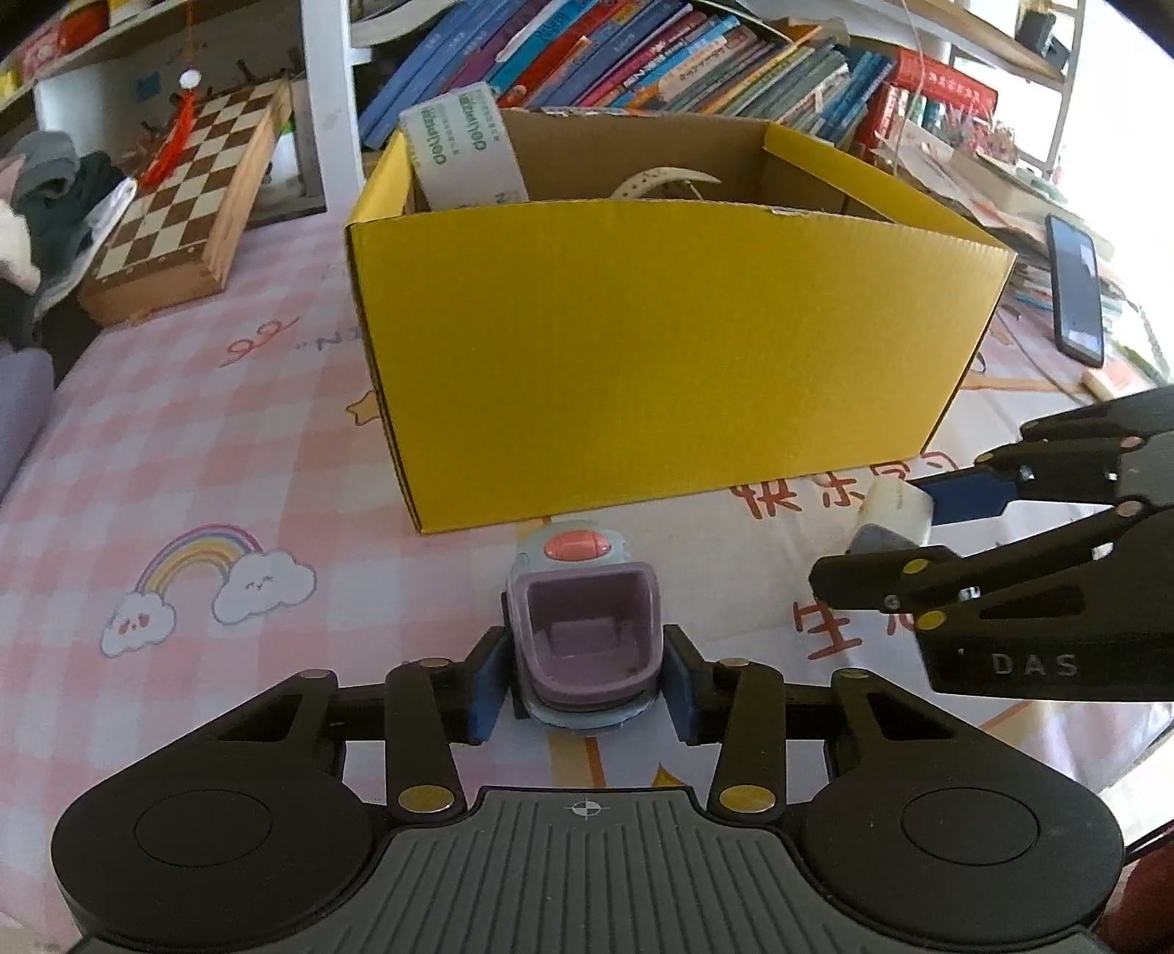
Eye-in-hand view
At the same range, which of the yellow box at pixel (660,352) or the toy truck would return fewer points to a depth camera? Answer: the toy truck
Should the robot plan a narrower path for the yellow box at pixel (660,352) than for the toy truck? Answer: no
